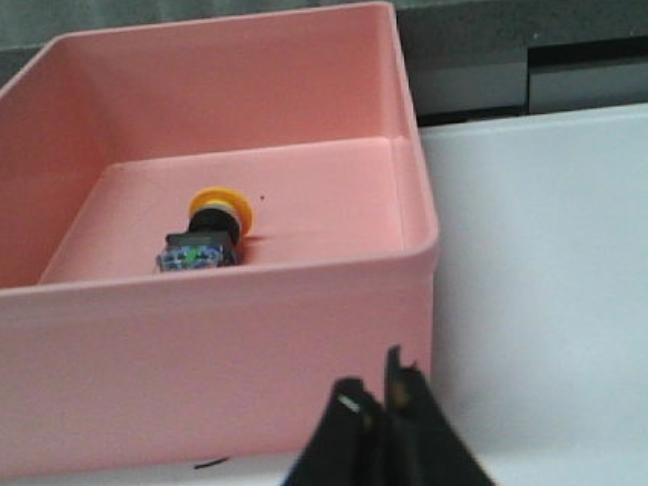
How far from the camera would you say the spot at pixel <612, 156> is? Reply in plain English.
Depth: 0.509 m.
How far from the camera would you say the spot at pixel <206, 78> is? Reply in plain English.
Depth: 0.549 m.
How far from the camera would you say the spot at pixel <598, 352> is? Reply in plain English.
Depth: 0.355 m.
How far from the camera would you say the spot at pixel <314, 249> is? Reply in plain English.
Depth: 0.455 m.
How far from the camera would you say the spot at pixel <73, 302> is? Reply in plain English.
Depth: 0.276 m.
How far from the camera would you say the spot at pixel <263, 342> is? Reply in plain English.
Depth: 0.288 m.
From where this photo was taken, how far away is the spot at pixel <89, 313>? Reply in plain English.
Its depth is about 0.279 m.
